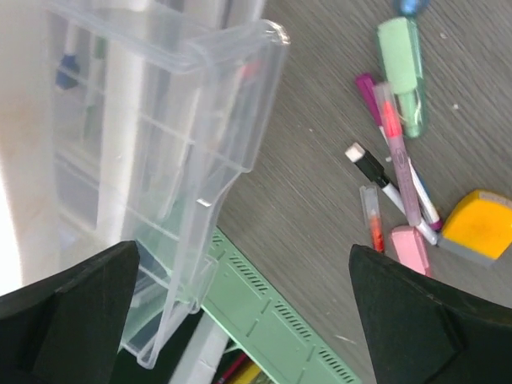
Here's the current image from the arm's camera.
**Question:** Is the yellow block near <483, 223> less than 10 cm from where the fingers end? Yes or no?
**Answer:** no

